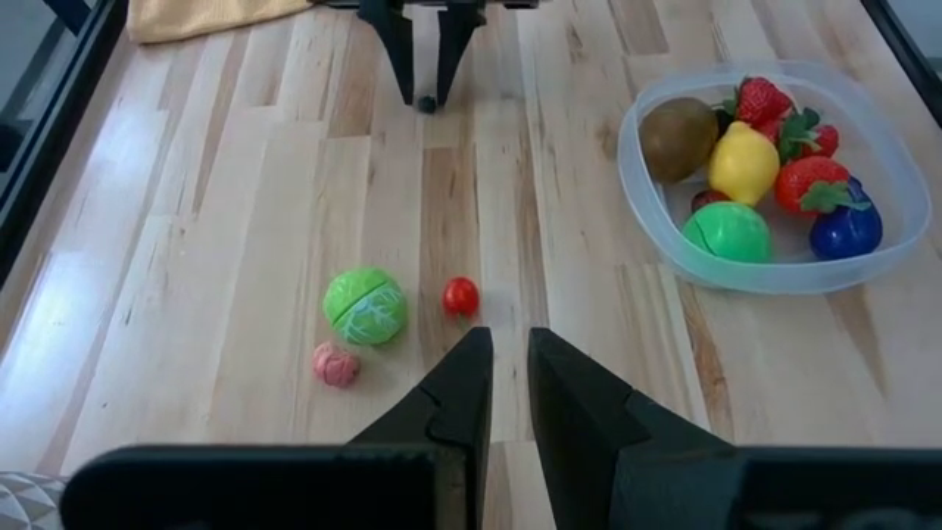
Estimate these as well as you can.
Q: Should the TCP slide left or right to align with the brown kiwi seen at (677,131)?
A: right
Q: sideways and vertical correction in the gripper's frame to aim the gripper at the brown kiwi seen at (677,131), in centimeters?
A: right 12.3cm / up 3.4cm
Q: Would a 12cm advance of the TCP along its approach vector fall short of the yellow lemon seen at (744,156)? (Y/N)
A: Y
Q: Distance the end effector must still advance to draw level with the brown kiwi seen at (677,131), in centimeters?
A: 23.0cm
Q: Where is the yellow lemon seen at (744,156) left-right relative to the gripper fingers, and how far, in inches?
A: right 6.4in
